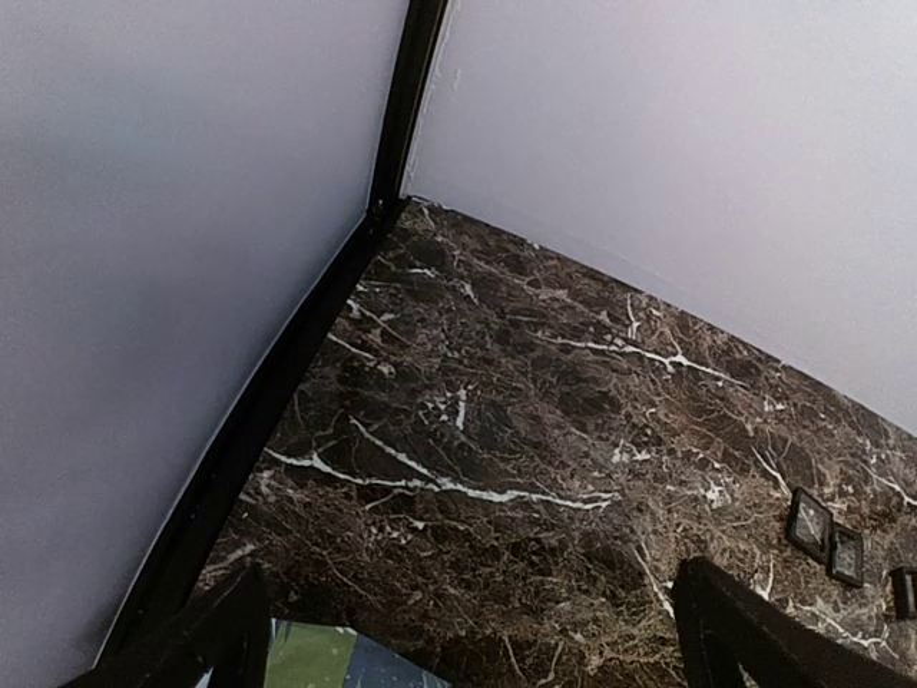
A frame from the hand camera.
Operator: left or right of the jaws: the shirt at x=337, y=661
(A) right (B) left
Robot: B
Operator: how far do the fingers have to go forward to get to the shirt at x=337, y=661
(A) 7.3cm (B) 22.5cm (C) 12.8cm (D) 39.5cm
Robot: A
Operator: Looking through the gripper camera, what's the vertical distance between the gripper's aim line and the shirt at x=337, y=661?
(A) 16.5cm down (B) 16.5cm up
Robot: A
